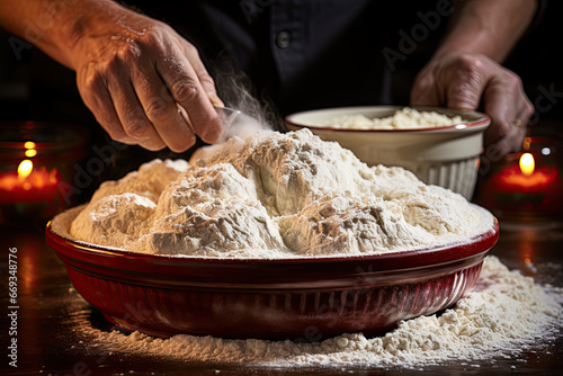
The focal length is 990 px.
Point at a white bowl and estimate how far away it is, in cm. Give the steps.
Location: (409, 144)
Edges: (285, 119), (476, 158)
Apparent size = √((476 − 285)² + (158 − 119)²) = 195 px
Actual size ≈ 18.0 cm
Depth = focal length × actual size / apparent size = 990 × 18.0 / 195 = 91.4 cm
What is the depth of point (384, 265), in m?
0.649
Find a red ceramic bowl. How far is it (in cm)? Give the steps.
Location: (269, 291)
Edges: (80, 291), (475, 280)
Apparent size = √((475 − 80)² + (291 − 280)²) = 395 px
Actual size ≈ 26.3 cm
Depth = focal length × actual size / apparent size = 990 × 26.3 / 395 = 65.9 cm
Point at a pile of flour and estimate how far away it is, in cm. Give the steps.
Location: (276, 204)
Edges: (90, 204), (492, 217)
Apparent size = √((492 − 90)² + (217 − 204)²) = 402 px
Actual size ≈ 29.2 cm
Depth = focal length × actual size / apparent size = 990 × 29.2 / 402 = 71.9 cm
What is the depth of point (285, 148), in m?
0.739
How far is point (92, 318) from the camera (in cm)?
74.1
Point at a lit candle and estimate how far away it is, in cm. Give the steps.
Location: (527, 177)
Edges: (499, 180), (557, 175)
Apparent size = √((557 − 499)² + (180 − 175)²) = 58 px
Actual size ≈ 6.0 cm
Depth = focal length × actual size / apparent size = 990 × 6.0 / 58 = 102.4 cm
